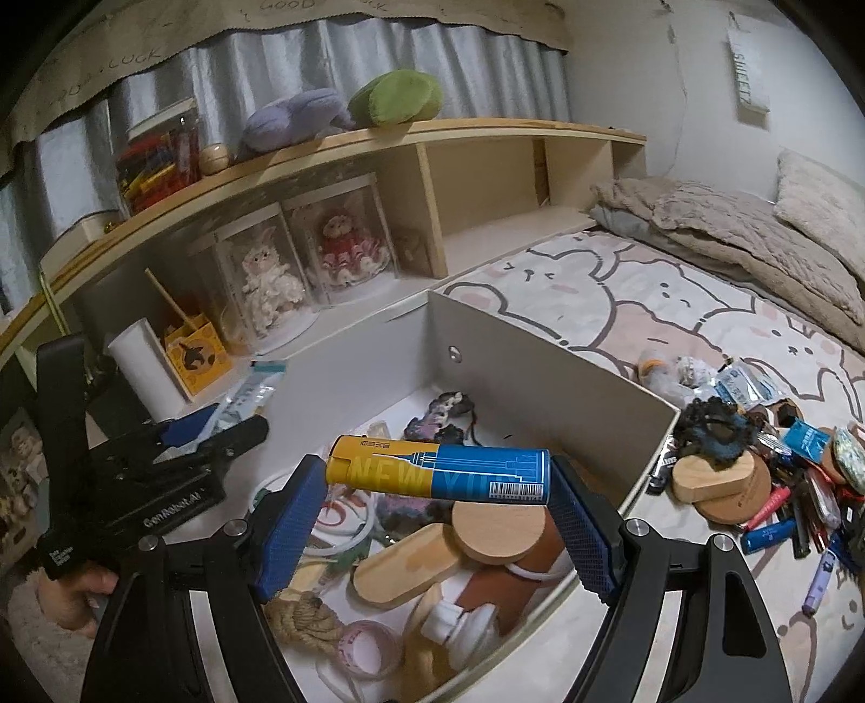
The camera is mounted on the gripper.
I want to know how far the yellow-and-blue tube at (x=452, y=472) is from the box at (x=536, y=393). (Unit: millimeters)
191 mm
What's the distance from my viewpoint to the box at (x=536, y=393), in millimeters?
276 mm
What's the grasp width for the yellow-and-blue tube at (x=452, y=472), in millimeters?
18 mm
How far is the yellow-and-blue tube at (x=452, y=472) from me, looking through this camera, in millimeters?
104 mm
